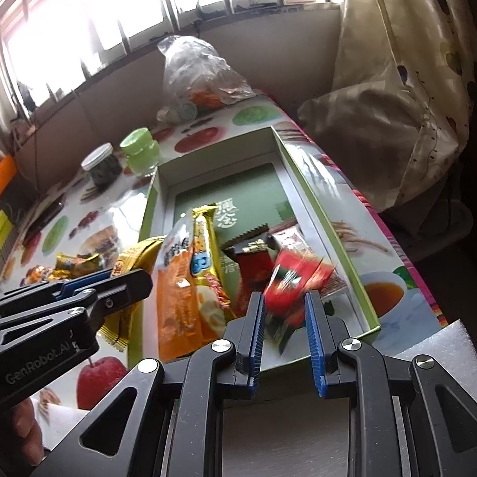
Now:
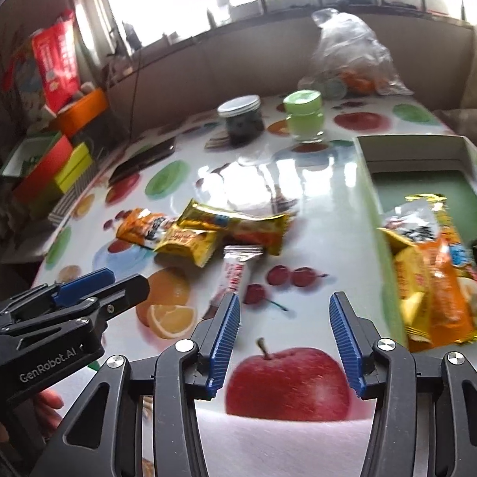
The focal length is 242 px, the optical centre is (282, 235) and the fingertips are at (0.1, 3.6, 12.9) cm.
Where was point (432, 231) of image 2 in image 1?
[188, 241]
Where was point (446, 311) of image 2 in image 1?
[185, 319]
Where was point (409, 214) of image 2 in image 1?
[180, 229]
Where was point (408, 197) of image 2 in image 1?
[185, 213]
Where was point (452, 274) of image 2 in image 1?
[192, 283]
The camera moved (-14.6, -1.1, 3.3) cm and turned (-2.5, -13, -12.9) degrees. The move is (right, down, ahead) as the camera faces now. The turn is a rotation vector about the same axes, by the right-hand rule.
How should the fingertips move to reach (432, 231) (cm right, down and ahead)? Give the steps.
Match in image 1: (188, 241)
Lens distortion: too large to triangulate
Depth ~ 16.1 cm
Right of the camera ~ 11.6 cm
Down from the camera ~ -0.4 cm
From the fingertips = (right, down, depth) - fingertips = (11.6, -0.4, 16.1) - (0.1, 3.6, 12.9) = (11.5, -4.0, 3.2) cm
Is that point where the fingertips would close? no
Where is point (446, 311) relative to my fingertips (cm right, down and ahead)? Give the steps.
Match in image 1: (185, 319)
Lens distortion: too large to triangulate
Depth ~ 12.4 cm
Right of the camera ~ 10.5 cm
Down from the camera ~ 4.8 cm
From the fingertips = (right, down, depth) - fingertips = (10.5, 4.8, 12.4) - (0.1, 3.6, 12.9) = (10.4, 1.2, -0.5) cm
Is that point where the fingertips would close? no
